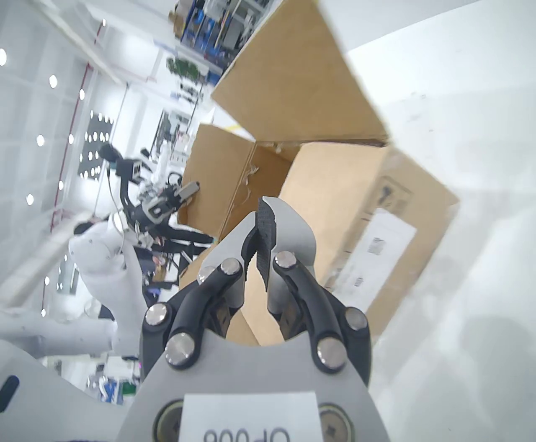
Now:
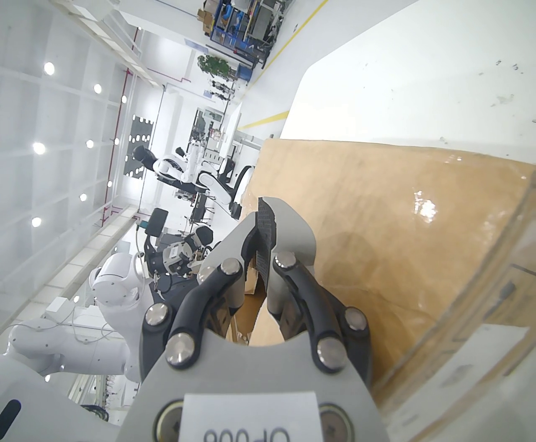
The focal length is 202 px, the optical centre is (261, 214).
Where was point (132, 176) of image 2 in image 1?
[87, 177]
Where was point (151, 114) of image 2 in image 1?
[112, 112]
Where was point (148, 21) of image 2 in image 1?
[116, 17]
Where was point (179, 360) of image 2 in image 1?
on the gripper
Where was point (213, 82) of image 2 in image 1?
[181, 84]
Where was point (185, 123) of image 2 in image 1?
[149, 124]
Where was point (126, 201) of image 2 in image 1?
[79, 205]
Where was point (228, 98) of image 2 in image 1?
[196, 101]
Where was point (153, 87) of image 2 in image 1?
[115, 85]
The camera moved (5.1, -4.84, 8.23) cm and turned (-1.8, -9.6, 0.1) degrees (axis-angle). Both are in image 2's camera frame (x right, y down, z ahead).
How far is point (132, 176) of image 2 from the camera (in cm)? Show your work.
Match in image 1: (87, 177)
Lens distortion: small
Corrected for the turn = (87, 177) rotated by (1.8, 9.6, -0.1) degrees = (138, 175)
Parallax in x = 138 - 132 = 6 px, too small to triangulate
Depth: about 668.8 cm
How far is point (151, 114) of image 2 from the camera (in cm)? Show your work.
Match in image 1: (112, 112)
Lens distortion: small
Corrected for the turn = (112, 112) rotated by (1.8, 9.6, -0.1) degrees = (157, 115)
Parallax in x = 157 - 151 = 6 px, too small to triangulate
Depth: about 642.1 cm
